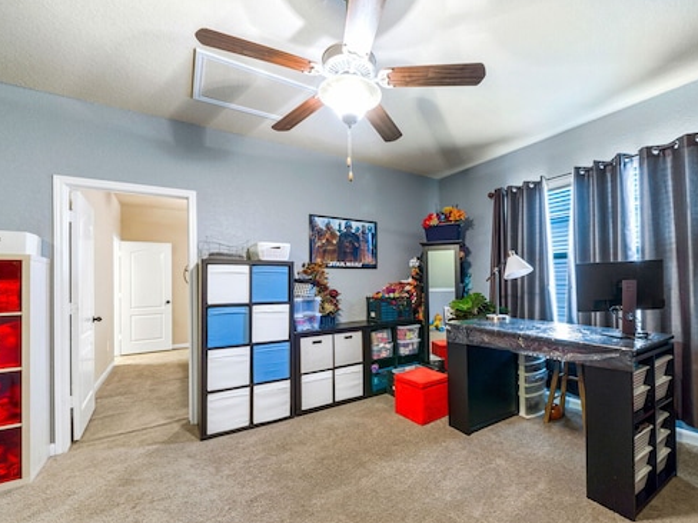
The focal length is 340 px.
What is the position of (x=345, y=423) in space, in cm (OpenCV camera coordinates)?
(-1, 140, 286)

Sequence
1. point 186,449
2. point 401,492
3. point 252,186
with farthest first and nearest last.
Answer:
1. point 252,186
2. point 186,449
3. point 401,492

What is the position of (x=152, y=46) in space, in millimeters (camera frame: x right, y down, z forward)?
(-1155, -1285, 2233)

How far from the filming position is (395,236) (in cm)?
430

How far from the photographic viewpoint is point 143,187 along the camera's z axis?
9.95 feet

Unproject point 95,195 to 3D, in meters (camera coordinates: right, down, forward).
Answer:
(-2.87, -0.75, 4.26)

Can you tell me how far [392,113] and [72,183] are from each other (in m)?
2.56

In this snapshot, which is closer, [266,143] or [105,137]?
[105,137]

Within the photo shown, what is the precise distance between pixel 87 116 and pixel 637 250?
4.43 metres

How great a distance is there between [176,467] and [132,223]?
207 inches

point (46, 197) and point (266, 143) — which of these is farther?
point (266, 143)

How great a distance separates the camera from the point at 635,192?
8.23ft

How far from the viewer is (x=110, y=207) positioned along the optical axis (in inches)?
206

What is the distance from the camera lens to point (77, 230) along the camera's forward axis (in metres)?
3.06

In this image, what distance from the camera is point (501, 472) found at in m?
1.98

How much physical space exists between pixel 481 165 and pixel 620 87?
5.32 feet

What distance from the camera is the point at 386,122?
212cm

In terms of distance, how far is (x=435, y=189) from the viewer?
4.63 meters

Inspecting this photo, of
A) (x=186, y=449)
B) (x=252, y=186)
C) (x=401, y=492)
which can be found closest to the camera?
(x=401, y=492)

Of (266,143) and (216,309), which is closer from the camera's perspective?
(216,309)

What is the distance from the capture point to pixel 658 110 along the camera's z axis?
2.41m

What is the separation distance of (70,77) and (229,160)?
1.15 m

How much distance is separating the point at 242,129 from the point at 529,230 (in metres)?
2.93
